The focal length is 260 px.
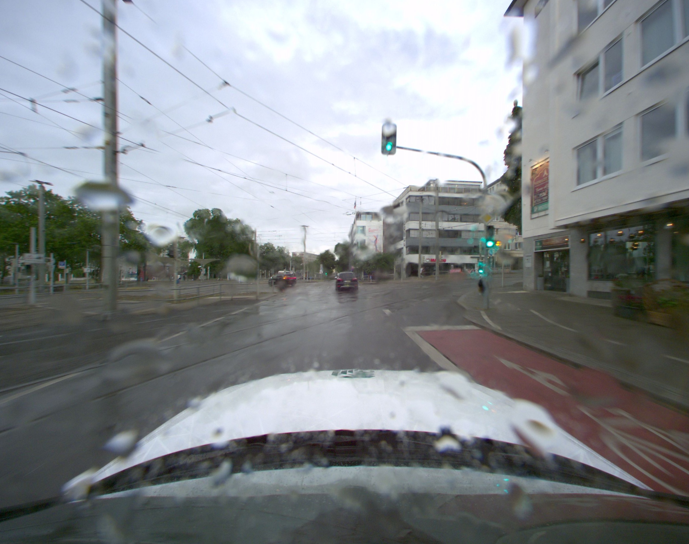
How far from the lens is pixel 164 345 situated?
18.9 ft

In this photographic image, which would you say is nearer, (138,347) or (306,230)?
(138,347)

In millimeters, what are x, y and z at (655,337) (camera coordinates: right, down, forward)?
(6645, 1379, 5438)

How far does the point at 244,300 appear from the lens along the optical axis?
1445 centimetres

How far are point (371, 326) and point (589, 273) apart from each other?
1093cm

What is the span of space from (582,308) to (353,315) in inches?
328

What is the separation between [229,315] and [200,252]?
78824mm

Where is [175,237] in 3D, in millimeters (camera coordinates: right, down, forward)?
(-8577, -1761, 13429)

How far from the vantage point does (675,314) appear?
6.09 metres

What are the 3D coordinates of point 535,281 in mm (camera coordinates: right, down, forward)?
(10846, 537, 14600)

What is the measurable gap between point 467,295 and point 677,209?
7992 millimetres

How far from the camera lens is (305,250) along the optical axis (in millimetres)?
54716

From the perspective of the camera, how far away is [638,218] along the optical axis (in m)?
9.43

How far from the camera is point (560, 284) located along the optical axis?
578 inches

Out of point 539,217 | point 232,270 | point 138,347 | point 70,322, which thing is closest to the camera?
point 138,347

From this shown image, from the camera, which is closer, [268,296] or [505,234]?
[268,296]

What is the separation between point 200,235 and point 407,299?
263ft

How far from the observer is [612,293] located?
7959 mm

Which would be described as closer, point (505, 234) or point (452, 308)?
point (452, 308)

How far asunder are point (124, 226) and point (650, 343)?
57.1 meters

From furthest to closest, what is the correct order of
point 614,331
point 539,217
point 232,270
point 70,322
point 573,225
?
point 232,270 > point 539,217 > point 573,225 > point 70,322 > point 614,331

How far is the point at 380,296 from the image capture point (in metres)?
15.2

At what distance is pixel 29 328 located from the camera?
8.01 m
